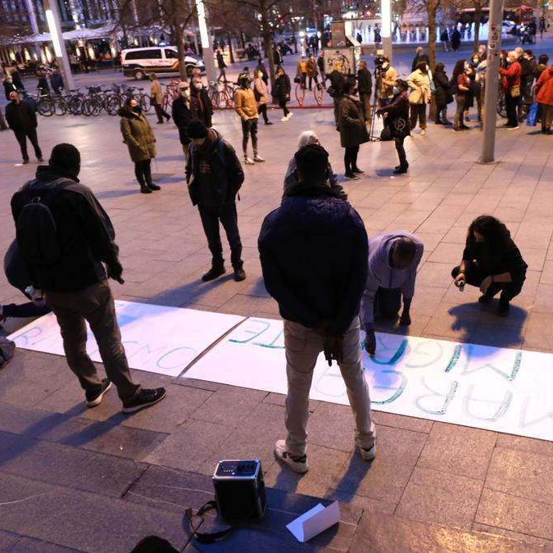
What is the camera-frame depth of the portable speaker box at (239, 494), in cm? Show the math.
Edge pixels: (239, 459), (239, 521)
Actual span parallel to the image plane ≈ 31.7 cm
Span in pixels = 521 - 459 = 62 px
Focal length ≈ 570 px
Distance from the camera = focal length × actual span / span in pixels = 570 × 31.7 / 62 = 291.4 cm
